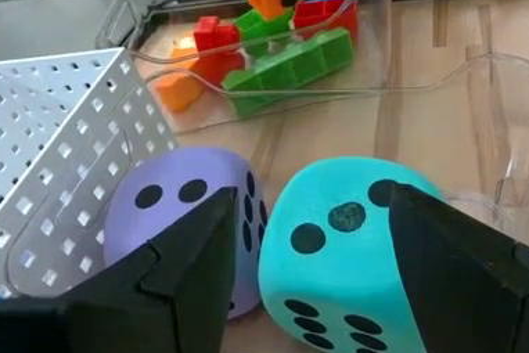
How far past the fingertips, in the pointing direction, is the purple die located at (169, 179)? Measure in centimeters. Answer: ~13.8 centimeters
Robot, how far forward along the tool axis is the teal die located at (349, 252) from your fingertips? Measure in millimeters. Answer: ~71 millimeters
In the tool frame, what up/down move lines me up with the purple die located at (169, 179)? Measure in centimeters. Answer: 6.4 centimeters down
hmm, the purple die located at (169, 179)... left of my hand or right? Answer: left
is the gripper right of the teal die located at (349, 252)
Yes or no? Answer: no
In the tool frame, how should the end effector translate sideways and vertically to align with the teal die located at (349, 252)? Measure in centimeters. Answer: 2.2 centimeters right; 6.6 centimeters down
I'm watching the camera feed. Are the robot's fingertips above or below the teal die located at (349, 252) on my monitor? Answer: above
